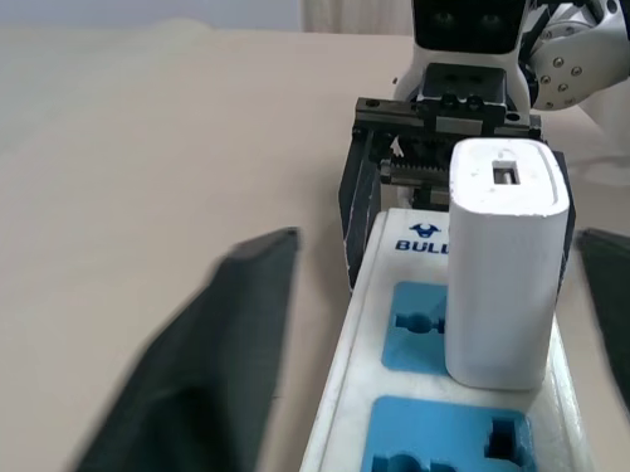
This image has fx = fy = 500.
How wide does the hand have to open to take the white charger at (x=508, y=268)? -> Around 2.4 centimetres across.
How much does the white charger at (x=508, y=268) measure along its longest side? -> It's 6.0 centimetres long.
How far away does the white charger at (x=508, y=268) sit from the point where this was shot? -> About 10.1 centimetres from the camera.
